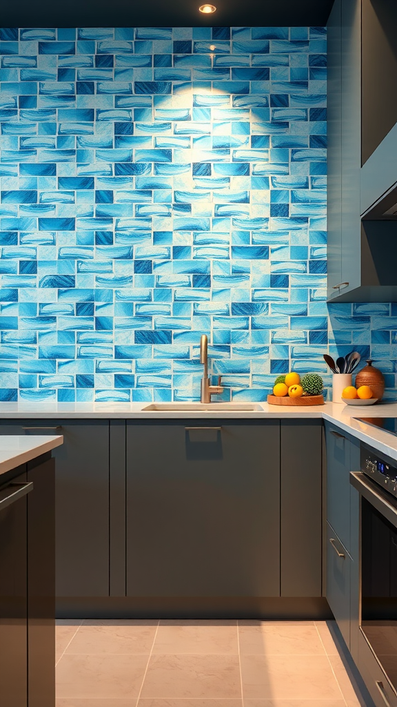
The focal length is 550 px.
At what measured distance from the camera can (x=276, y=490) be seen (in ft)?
7.98

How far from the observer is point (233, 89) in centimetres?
295

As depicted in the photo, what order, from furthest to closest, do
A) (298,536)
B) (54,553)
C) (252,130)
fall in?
(252,130), (298,536), (54,553)

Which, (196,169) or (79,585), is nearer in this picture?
(79,585)

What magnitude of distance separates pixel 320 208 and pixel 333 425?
130 cm

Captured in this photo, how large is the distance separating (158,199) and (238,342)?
0.88 metres

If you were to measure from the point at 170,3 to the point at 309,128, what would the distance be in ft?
3.06

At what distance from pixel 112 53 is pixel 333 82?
1197 millimetres

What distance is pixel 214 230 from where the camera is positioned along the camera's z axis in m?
2.95

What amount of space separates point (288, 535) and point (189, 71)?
243 cm

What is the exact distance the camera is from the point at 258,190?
9.66 ft

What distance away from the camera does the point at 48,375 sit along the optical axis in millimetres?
2988

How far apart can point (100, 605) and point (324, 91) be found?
2821mm

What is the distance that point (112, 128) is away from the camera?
2965 mm

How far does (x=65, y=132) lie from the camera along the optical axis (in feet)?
9.77

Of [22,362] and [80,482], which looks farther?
[22,362]

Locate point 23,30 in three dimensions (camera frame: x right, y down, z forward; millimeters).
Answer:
(-955, -1760, 2988)

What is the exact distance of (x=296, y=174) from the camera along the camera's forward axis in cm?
294

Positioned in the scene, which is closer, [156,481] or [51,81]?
[156,481]

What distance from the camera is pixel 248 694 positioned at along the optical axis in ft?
6.17

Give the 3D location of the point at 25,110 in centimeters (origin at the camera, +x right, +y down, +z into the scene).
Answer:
(-95, -132, 298)

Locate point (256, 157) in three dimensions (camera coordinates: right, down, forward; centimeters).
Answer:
(31, -106, 294)

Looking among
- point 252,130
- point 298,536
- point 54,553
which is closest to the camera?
point 54,553
